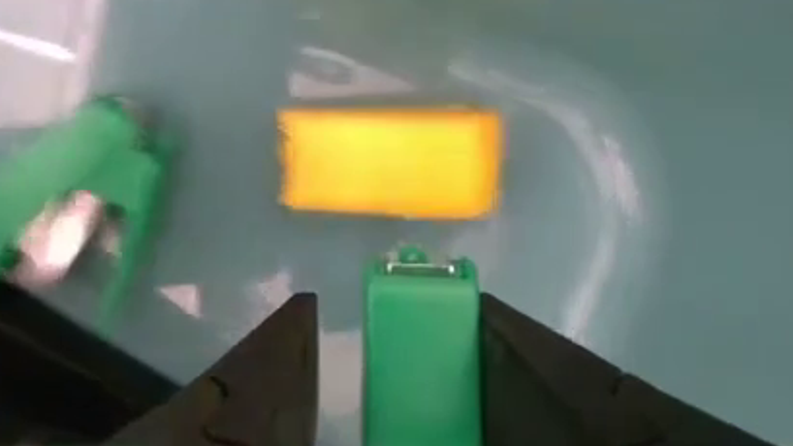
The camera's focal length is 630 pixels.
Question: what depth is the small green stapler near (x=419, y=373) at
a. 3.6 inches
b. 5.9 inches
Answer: a. 3.6 inches

